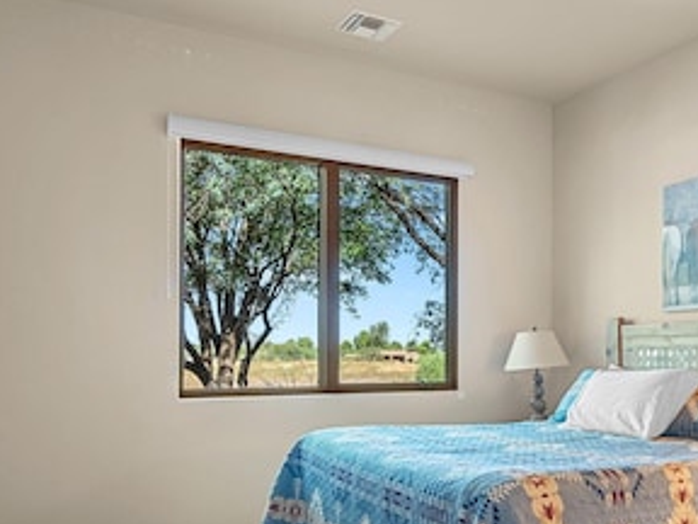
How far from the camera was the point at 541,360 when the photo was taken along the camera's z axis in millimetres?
4684

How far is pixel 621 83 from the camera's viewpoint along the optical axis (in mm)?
4759

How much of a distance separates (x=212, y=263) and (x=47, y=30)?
133 centimetres

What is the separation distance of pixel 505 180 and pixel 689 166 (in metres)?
1.37

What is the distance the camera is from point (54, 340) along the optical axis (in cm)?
422

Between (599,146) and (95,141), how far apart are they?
2850mm

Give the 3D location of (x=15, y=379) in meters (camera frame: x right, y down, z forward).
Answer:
(-1.54, 0.58, 4.13)

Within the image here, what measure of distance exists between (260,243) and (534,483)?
9.33 ft

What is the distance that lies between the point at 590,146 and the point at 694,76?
942 millimetres

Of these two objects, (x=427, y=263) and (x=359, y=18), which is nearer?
(x=359, y=18)

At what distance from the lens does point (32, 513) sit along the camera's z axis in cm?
406

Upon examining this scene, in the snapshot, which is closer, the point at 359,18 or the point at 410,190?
the point at 359,18

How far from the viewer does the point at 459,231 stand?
16.7 feet

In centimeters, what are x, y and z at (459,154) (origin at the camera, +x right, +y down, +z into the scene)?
(72, -68, 512)

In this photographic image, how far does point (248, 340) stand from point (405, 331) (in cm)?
96

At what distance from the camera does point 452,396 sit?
4946 millimetres

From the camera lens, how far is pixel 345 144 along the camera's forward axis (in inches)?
190

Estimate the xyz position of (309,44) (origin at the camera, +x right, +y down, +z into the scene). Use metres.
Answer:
(-0.18, -1.19, 4.73)

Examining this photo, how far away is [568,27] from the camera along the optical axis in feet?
13.8

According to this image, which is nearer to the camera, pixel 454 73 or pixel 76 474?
pixel 76 474

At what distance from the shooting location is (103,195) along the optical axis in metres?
4.38
